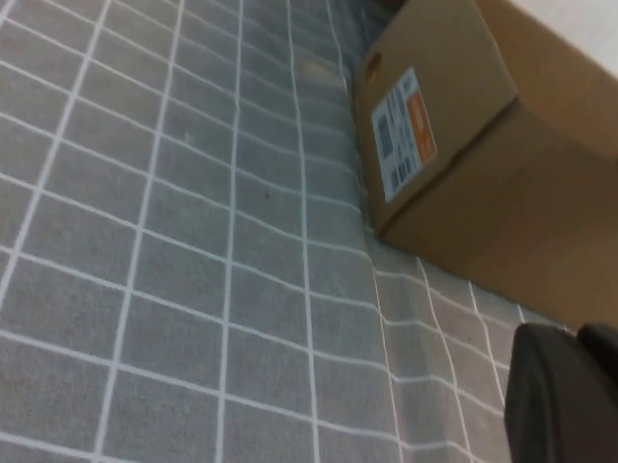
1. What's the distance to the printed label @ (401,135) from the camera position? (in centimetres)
Relative to the camera, the printed label @ (401,135) sits at a depth of 45.3 centimetres.
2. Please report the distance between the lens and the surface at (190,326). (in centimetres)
The camera is separated from the surface at (190,326) by 30.1 centimetres.
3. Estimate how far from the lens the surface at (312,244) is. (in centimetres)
Relative to the camera, the surface at (312,244) sits at a depth of 39.0 centimetres.
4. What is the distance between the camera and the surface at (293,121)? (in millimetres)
The camera is separated from the surface at (293,121) by 474 millimetres.
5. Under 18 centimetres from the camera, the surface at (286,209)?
nope
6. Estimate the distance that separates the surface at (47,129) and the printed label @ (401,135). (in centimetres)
Measured in 3D, the distance from the surface at (47,129) to the printed label @ (401,135) is 22.4 centimetres.
